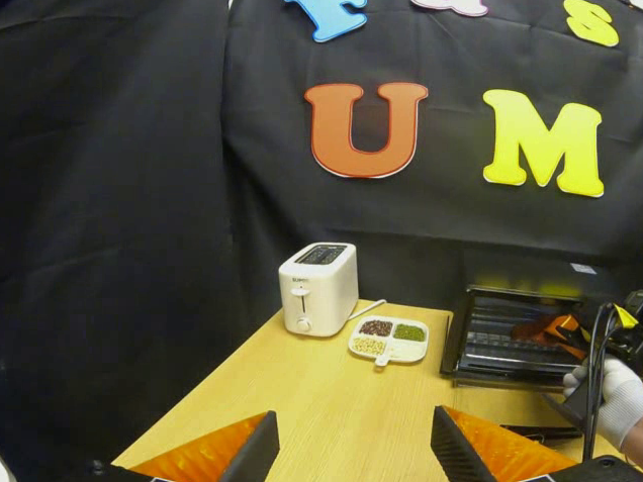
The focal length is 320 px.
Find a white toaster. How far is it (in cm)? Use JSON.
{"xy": [317, 272], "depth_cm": 56.1}
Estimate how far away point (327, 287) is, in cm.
57.0
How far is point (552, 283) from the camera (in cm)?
44.0
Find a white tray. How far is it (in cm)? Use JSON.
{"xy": [403, 351], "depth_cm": 56.4}
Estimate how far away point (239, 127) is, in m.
0.660
